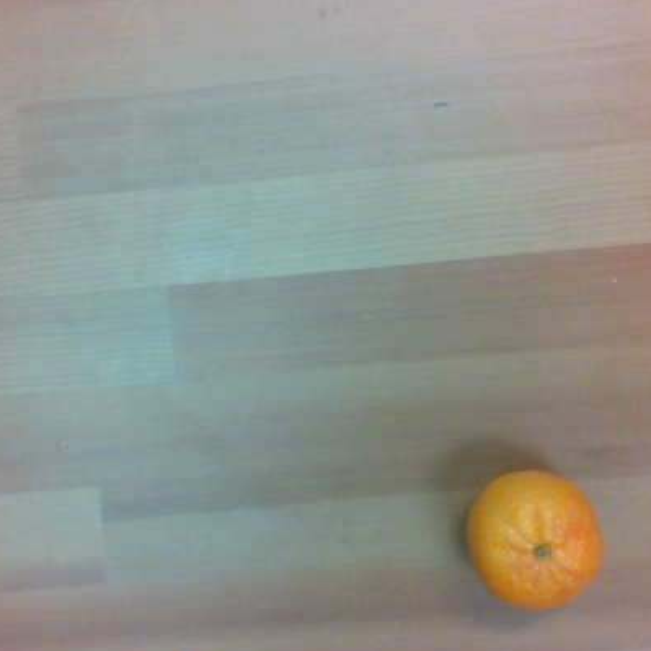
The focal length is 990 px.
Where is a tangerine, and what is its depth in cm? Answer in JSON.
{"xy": [534, 539], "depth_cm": 37.6}
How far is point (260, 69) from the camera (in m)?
0.433
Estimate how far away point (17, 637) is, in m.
0.423
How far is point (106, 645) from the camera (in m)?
0.422
